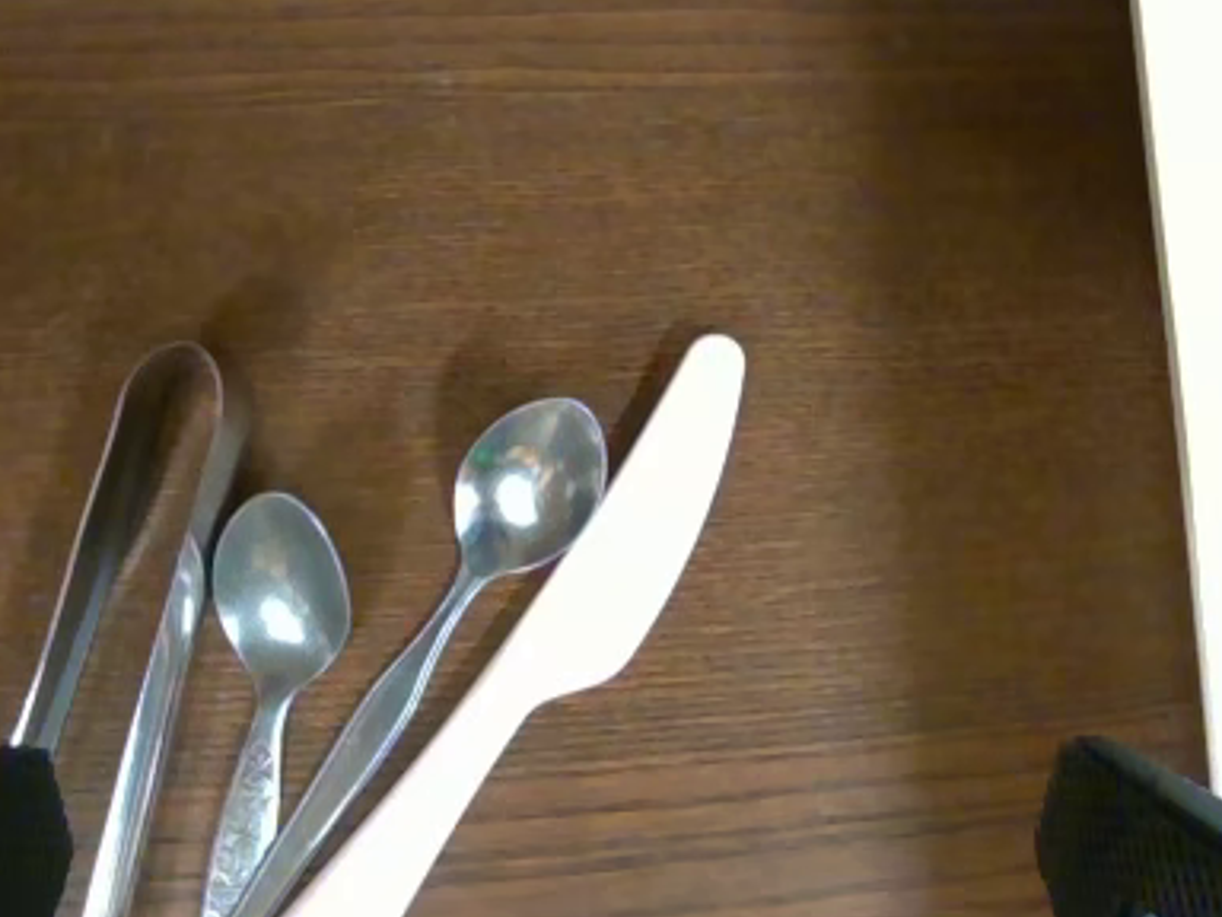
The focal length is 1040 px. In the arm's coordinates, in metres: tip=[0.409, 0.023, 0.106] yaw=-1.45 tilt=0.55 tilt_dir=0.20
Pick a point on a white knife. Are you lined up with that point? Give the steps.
White knife: at (580, 632)
Going straight down, the gripper lands at: (579, 654)
Gap right in the picture ~ 0.001 m
Gap up in the picture ~ 0.005 m
Picture right, in the arm's axes = (cos(yaw), sin(yaw)) = (cos(-1.45), sin(-1.45)) = (0.121, -0.993)
Picture up, in the arm's axes = (-sin(yaw), cos(yaw)) = (0.993, 0.121)
Move = gap right * picture right + gap up * picture up = 0.001 * (0.121, -0.993) + 0.005 * (0.993, 0.121) = (0.005, 0.000) m
Goal = tip + move = (0.409, 0.023) + (0.005, 0.000) = (0.414, 0.023) m
Length of the move = sqrt(0.005**2 + 0.000**2) = 0.005 m
Lined up (within 0.02 m)? 0.005 < 0.02, so yes
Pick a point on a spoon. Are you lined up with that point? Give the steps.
Spoon: at (533, 472)
Going straight down, the gripper lands at: (579, 654)
Gap right in the picture ~ -0.009 m
Gap up in the picture ~ 0.035 m
Picture right, in the arm's axes = (cos(yaw), sin(yaw)) = (cos(-1.45), sin(-1.45)) = (0.121, -0.993)
Picture up, in the arm's axes = (-sin(yaw), cos(yaw)) = (0.993, 0.121)
Move = gap right * picture right + gap up * picture up = -0.009 * (0.121, -0.993) + 0.035 * (0.993, 0.121) = (0.034, 0.013) m
Goal = tip + move = (0.409, 0.023) + (0.034, 0.013) = (0.443, 0.036) m
Length of the move = sqrt(0.034**2 + 0.013**2) = 0.036 m
Lined up (within 0.02 m)? 0.036 >= 0.02, so no
